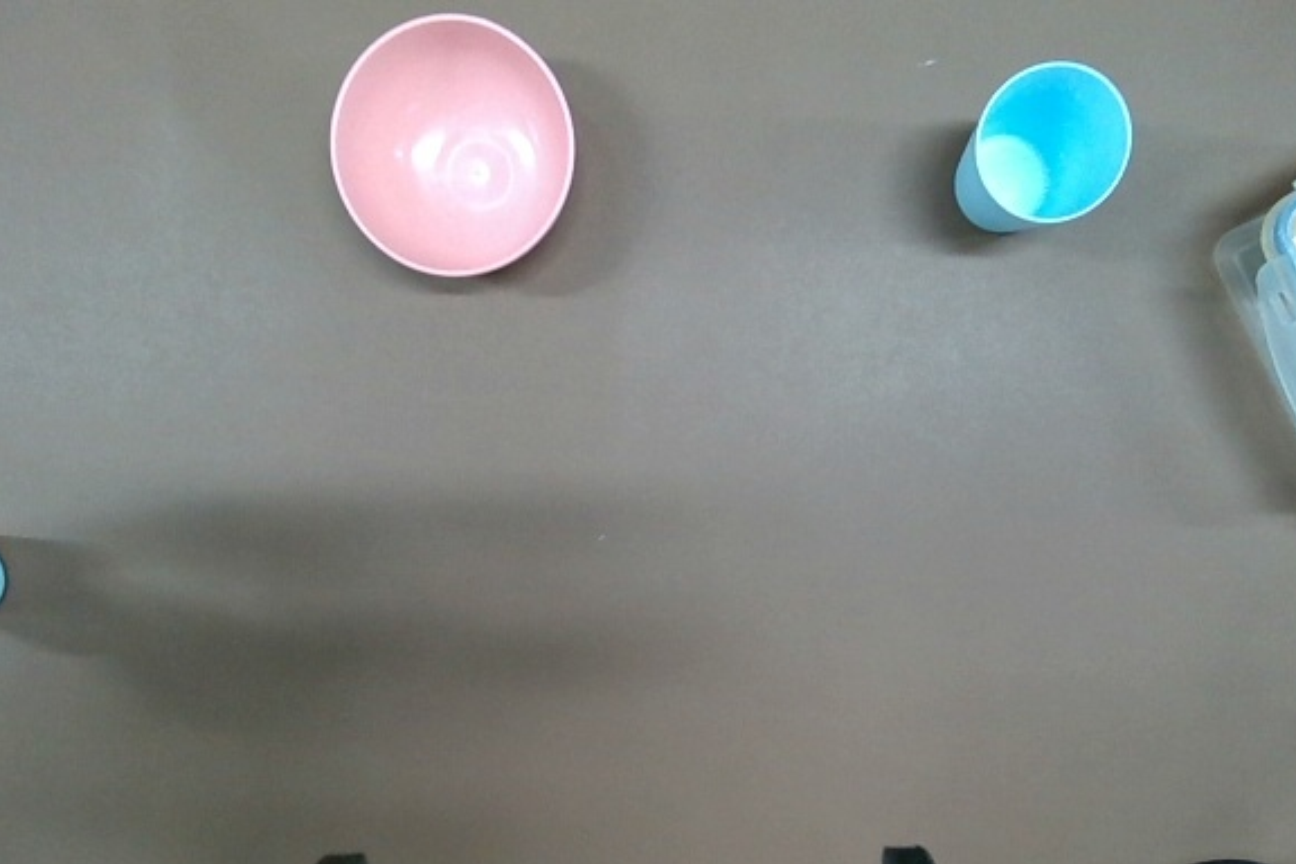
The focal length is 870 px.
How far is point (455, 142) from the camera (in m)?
0.51
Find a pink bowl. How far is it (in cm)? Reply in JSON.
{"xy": [453, 145], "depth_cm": 50.8}
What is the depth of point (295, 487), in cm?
55.7
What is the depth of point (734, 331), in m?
0.53
